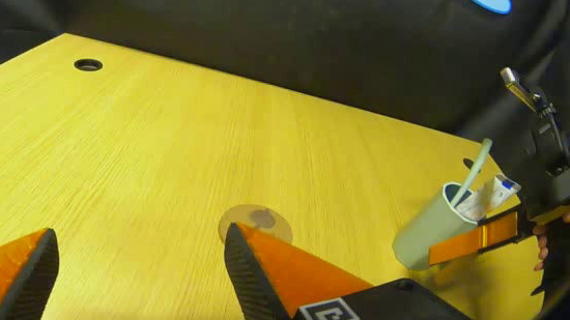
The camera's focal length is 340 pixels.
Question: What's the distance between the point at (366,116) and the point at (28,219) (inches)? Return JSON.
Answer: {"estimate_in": 25.8}

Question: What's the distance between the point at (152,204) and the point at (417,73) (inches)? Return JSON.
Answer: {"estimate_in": 25.7}

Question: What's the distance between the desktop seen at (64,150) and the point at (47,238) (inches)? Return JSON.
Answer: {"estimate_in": 10.1}

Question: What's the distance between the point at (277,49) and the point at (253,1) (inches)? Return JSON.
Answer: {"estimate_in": 4.7}

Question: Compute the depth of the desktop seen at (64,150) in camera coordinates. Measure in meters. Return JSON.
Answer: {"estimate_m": 0.314}

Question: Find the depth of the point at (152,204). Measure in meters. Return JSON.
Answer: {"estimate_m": 0.315}

